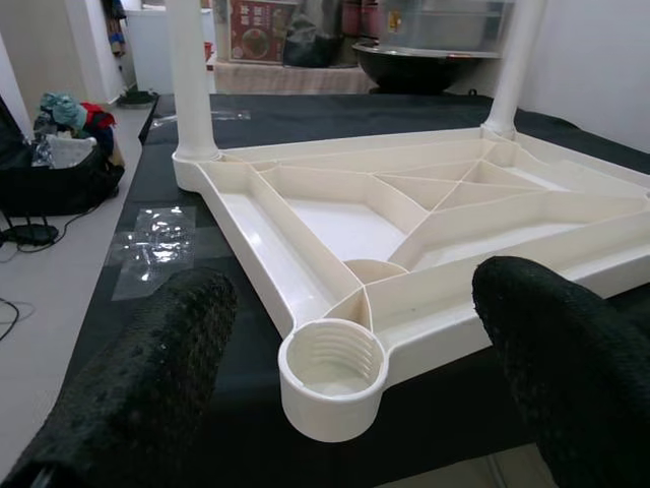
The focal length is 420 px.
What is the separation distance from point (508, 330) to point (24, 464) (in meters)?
0.087

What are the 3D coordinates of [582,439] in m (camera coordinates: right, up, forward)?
(0.041, -0.032, 0.067)

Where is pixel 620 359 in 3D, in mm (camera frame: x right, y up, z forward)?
(44, -18, 62)

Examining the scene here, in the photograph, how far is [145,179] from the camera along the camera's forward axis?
1.713ft

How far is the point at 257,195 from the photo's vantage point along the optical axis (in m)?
0.447

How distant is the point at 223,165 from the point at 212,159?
1.8cm

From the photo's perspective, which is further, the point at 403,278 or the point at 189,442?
the point at 403,278

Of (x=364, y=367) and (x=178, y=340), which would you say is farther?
(x=364, y=367)

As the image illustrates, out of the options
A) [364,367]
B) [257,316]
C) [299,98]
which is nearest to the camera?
[364,367]

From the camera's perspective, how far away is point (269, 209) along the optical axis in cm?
41.3

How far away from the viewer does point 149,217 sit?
0.436 metres

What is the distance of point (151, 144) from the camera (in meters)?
0.640

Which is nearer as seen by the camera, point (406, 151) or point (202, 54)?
point (202, 54)

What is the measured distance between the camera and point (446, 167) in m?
0.509

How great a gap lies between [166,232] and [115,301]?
0.357ft

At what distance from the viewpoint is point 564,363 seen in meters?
0.071

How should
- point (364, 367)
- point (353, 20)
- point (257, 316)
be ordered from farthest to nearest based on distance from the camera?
point (353, 20) > point (257, 316) > point (364, 367)

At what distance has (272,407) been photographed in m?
0.239

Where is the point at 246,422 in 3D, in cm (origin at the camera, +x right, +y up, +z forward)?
(-4.7, -10.5, 23.8)

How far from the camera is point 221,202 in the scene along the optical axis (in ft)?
1.255

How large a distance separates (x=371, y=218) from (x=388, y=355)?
0.792 ft

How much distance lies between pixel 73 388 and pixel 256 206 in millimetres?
378

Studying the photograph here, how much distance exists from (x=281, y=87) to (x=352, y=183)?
3.327 feet
